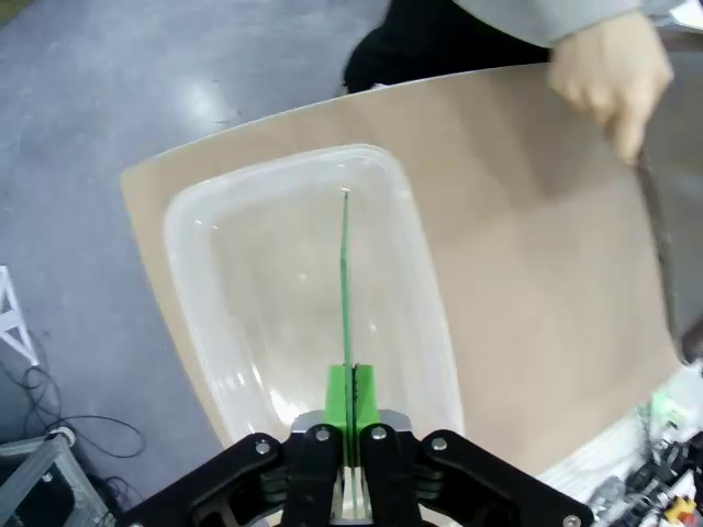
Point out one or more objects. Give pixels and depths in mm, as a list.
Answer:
- box (235, 296): 407 mm

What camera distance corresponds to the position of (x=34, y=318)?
109.9 centimetres

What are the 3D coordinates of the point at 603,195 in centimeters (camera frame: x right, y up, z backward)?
(36.6, 10.7, -49.0)

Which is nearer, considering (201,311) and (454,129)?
(201,311)

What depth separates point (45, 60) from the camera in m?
0.980

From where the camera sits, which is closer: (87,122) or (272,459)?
(272,459)

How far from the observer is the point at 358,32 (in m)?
1.206

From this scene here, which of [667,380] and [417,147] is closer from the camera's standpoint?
[417,147]

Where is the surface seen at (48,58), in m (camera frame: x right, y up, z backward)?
(-1.098, 0.764, -0.982)

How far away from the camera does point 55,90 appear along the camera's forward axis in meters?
1.014

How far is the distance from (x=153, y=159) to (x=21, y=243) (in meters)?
1.174

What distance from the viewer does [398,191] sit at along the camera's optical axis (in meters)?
0.332

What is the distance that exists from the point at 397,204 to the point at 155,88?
1.150m

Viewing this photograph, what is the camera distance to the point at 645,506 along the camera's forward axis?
0.767 m

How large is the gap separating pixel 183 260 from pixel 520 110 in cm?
43.0

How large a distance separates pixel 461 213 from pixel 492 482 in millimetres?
392

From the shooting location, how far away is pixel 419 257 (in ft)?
1.123

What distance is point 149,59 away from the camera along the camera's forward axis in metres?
1.077
